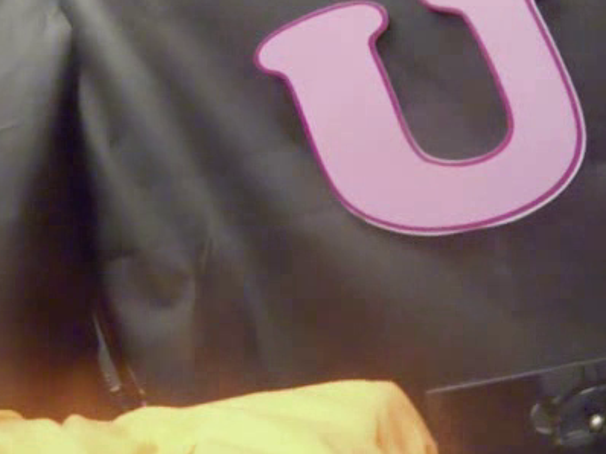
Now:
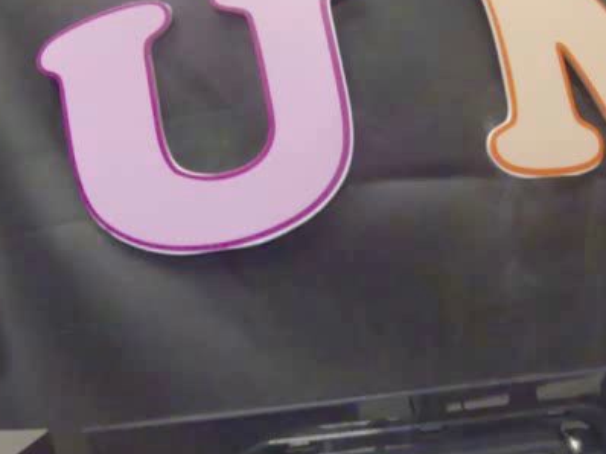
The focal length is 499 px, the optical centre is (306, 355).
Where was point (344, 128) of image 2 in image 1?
[575, 116]
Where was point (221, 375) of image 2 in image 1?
[482, 345]
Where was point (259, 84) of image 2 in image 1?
[489, 78]
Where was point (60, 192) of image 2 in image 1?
[302, 184]
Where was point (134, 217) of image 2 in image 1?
[388, 203]
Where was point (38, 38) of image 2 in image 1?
[249, 40]
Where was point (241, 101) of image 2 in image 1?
[470, 93]
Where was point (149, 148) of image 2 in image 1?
[396, 139]
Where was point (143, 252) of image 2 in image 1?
[399, 235]
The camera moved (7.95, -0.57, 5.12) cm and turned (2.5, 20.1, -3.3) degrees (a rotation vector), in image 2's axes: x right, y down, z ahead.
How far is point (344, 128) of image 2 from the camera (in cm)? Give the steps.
In image 1: (575, 116)
Lens distortion: too large to triangulate
Depth ≈ 35.1 cm
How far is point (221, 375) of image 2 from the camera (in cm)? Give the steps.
In image 1: (482, 345)
Lens distortion: too large to triangulate
Depth ≈ 45.9 cm
